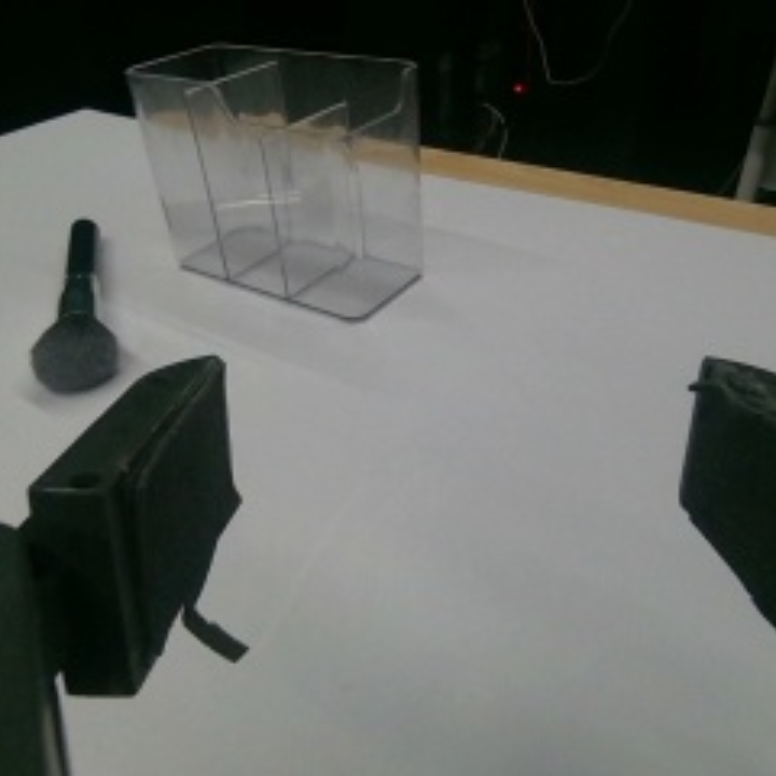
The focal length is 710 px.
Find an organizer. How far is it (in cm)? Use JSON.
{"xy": [276, 127], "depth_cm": 28.5}
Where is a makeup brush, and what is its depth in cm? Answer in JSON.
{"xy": [79, 347], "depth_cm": 28.5}
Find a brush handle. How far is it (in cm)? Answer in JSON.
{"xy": [79, 295], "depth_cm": 32.1}
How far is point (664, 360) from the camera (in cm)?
29.1
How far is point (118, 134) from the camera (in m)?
0.580
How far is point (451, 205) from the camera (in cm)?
42.9
